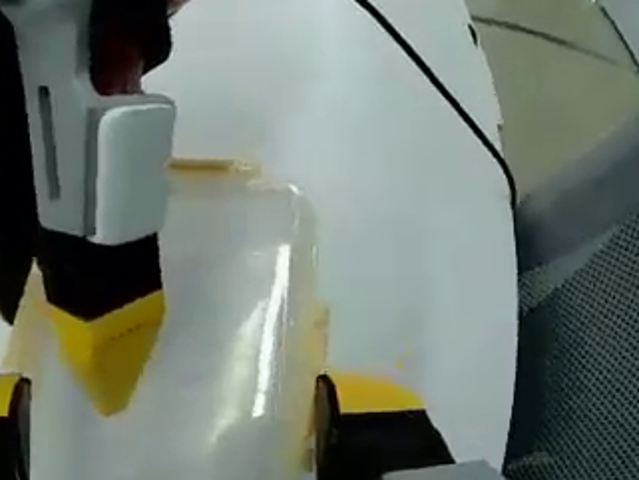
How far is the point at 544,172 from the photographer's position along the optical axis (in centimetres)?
133.1

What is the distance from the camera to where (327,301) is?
0.232m

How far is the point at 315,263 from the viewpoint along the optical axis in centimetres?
24.0

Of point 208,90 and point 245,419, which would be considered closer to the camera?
point 245,419

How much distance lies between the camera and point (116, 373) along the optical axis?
109mm

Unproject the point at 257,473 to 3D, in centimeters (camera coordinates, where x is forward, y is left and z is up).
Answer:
(18.1, 2.1, -11.3)

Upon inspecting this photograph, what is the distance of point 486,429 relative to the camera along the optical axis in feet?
0.680

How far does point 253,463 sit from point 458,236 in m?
0.175

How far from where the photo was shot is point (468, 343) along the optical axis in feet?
0.752

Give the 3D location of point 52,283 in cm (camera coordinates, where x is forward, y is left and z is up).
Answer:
(9.3, 6.7, -1.3)

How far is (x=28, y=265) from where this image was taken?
132mm

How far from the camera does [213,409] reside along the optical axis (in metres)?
0.188

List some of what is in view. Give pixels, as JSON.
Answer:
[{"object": "clear plastic container", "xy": [235, 277]}, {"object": "black cable", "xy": [363, 0]}]

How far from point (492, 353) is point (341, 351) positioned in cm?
9.2

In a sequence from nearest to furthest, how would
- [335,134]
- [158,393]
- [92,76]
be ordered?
[92,76] < [158,393] < [335,134]

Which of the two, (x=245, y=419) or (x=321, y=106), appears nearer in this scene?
(x=245, y=419)

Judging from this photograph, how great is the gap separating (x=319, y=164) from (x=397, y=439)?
0.689 feet

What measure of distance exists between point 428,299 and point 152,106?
0.649ft
